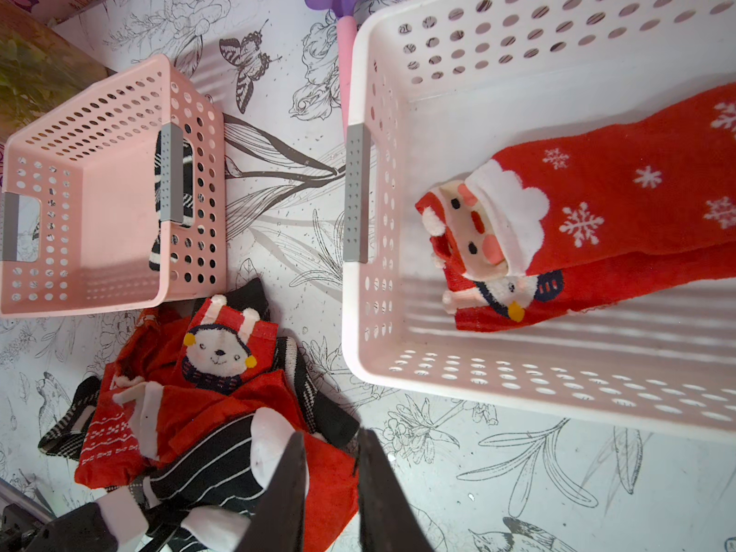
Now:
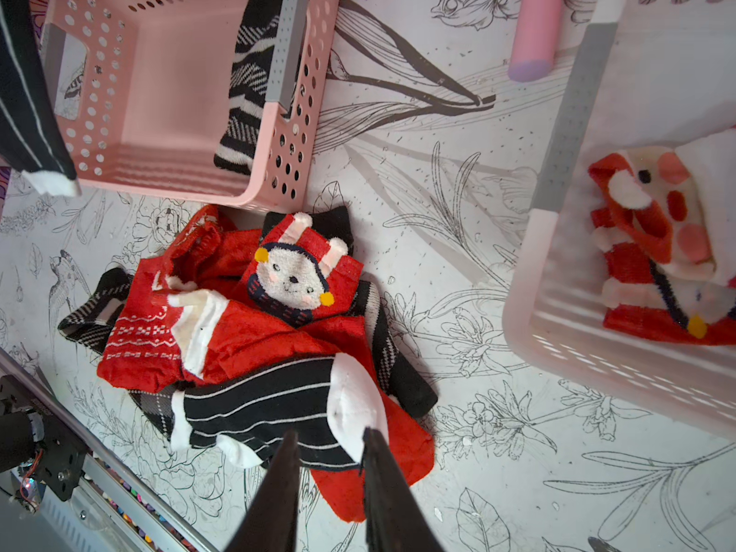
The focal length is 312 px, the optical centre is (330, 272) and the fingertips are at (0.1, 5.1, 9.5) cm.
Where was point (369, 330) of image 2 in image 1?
[290, 379]
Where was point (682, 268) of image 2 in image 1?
[478, 273]
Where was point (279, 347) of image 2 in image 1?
[213, 415]
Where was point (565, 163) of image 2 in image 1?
[353, 225]
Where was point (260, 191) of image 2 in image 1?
[169, 290]
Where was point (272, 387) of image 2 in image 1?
[211, 453]
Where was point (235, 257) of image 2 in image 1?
[172, 345]
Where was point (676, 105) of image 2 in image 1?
[465, 145]
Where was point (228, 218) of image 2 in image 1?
[173, 310]
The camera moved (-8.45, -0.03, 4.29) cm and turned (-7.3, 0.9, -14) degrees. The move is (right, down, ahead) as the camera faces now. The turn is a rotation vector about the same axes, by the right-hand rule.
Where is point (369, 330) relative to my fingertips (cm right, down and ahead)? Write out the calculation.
Match in image 1: (290, 379)
Lens distortion: small
Without the rotation = (290, 379) rotated by (7.3, -0.9, 14) degrees = (267, 324)
Shift in x = 267 - 369 = -102 px
Pixels from centre = 267 - 330 = -63 px
Depth = (focal length · move right - pixels from centre · move ahead) / shift = (312 · (-8.45) - (-63) · 4.29) / (-102) = (-2636.4 - (-270.27)) / (-102) = -2366.13 / (-102) = 23.2 cm
Right of the camera ≈ 2.9 cm
Down from the camera ≈ 4.0 cm
From the fingertips = (right, down, depth) - fingertips = (2.9, 4.0, 23.2) - (0.1, 5.1, 9.5) = (2.8, -1.1, 13.7) cm
Between the fingers? no
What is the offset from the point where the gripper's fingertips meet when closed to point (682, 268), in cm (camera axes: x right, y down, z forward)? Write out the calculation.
Match in image 1: (478, 273)
Lens distortion: small
Without the rotation = (478, 273) rotated by (7.3, -0.9, 14) degrees = (472, 269)
Shift in x = 472 - 682 = -210 px
Pixels from centre = 472 - 330 = 142 px
Depth = (focal length · move right - pixels from centre · move ahead) / shift = (312 · (-8.45) - 142 · 4.29) / (-210) = (-2636.4 - 609.18) / (-210) = -3245.58 / (-210) = 15.5 cm
Right of the camera = (x - centre x) · depth / focal length = (682 - 330) · 15.5 / 312 = 17.5 cm
Down from the camera = (y - centre y) · depth / focal length = (268 - 272) · 15.5 / 312 = -0.2 cm
From the fingertips = (right, down, depth) - fingertips = (17.5, -0.2, 15.5) - (0.1, 5.1, 9.5) = (17.4, -5.3, 6.0) cm
Between the fingers? no
